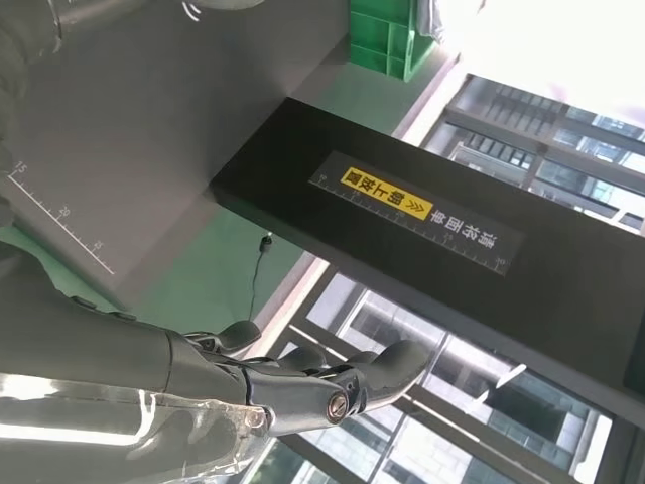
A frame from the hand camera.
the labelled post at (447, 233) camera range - 36.6 cm
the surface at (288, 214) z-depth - 39.3 cm
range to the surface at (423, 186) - 39.3 cm
